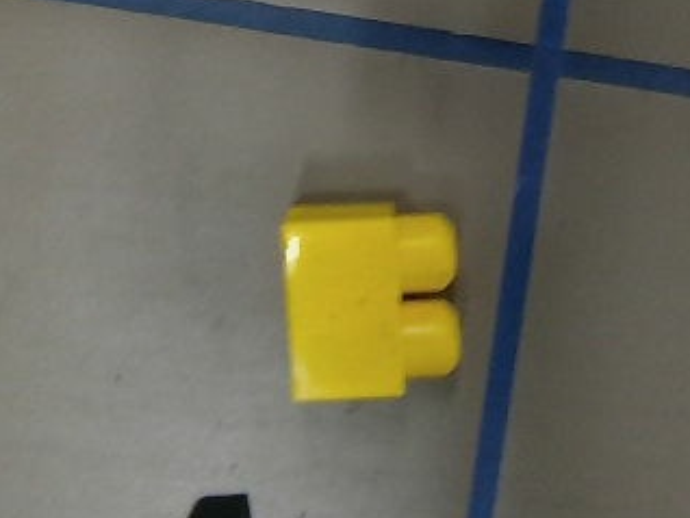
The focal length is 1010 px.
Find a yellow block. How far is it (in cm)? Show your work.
Position in the image: (359, 259)
Edge pixels: (368, 205), (374, 398)
Size in the image = sqrt((374 - 368)^2 + (398 - 205)^2) = 193 px
Real size ≈ 6.4 cm
Depth = focal length * real size / size in the image = 1010 * 6.4 / 193 = 33.5 cm
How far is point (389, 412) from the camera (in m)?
0.370
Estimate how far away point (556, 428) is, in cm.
37.8
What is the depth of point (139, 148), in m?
0.348
